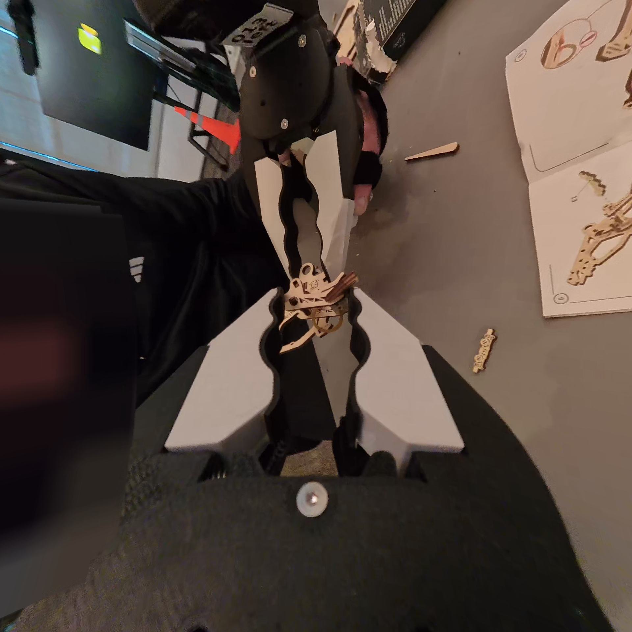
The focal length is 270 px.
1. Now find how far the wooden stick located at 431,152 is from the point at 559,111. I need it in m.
0.090 meters.
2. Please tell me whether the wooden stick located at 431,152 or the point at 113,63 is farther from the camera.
The point at 113,63.
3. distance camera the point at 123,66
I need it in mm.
2683 millimeters.
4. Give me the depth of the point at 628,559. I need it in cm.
12.7 centimeters.
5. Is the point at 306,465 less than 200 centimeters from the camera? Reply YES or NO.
YES.
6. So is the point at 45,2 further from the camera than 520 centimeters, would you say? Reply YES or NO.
NO.
